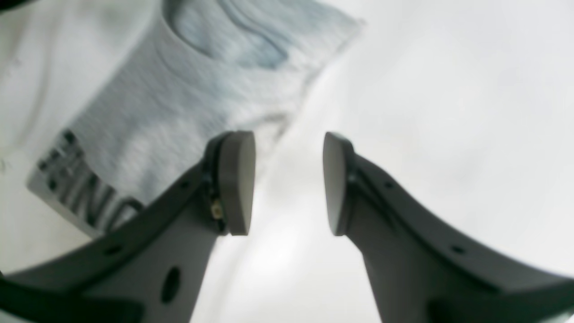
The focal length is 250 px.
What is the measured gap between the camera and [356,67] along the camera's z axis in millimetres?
227

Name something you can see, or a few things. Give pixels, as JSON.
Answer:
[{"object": "T-shirt", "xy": [179, 102]}]
